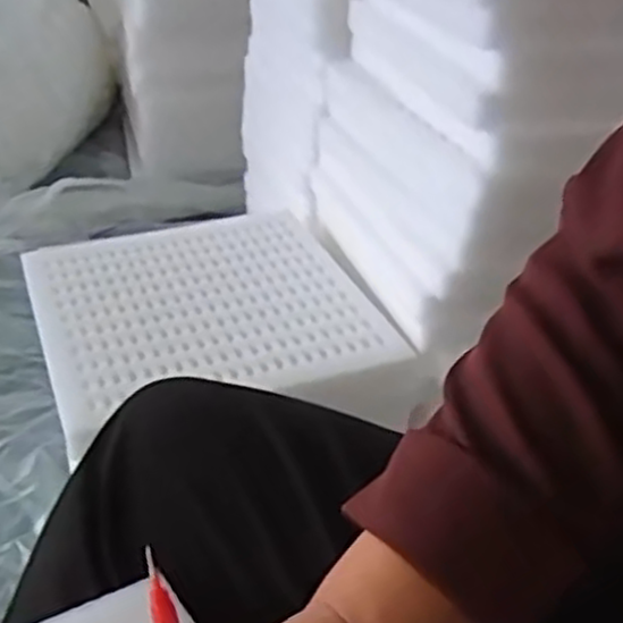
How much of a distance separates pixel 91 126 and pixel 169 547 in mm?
1599

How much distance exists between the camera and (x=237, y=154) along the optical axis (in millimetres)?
1644

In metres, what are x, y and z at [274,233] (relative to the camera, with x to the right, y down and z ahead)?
(-0.046, -0.092, 1.022)

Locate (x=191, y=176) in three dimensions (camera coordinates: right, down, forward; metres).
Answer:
(-0.227, -0.249, 1.594)

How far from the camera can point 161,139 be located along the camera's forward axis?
1542 mm

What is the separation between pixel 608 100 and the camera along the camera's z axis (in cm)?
73.4

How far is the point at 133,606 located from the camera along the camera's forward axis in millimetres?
398

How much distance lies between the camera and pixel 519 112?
72.4 centimetres

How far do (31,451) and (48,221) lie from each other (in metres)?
0.560

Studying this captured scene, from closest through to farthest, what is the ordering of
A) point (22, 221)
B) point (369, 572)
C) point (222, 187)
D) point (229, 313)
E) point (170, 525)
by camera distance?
point (369, 572)
point (170, 525)
point (229, 313)
point (22, 221)
point (222, 187)

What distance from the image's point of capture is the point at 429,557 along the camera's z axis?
0.312 metres

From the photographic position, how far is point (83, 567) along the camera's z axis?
459 millimetres

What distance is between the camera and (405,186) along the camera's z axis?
42.10 inches

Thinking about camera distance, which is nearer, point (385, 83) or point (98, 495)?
point (98, 495)

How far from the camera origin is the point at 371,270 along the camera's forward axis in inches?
43.11

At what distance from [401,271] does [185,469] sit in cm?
66.5

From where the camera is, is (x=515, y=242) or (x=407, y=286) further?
(x=407, y=286)

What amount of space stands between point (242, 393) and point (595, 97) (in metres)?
0.423

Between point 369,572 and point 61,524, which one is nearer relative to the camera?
point 369,572

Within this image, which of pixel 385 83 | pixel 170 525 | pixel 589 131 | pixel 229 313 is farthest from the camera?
pixel 385 83

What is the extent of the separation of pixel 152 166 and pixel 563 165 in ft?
3.112

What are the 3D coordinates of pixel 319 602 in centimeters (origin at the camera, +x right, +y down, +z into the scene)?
(0.3, 11.1, 31.4)

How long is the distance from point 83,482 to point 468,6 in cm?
76.7
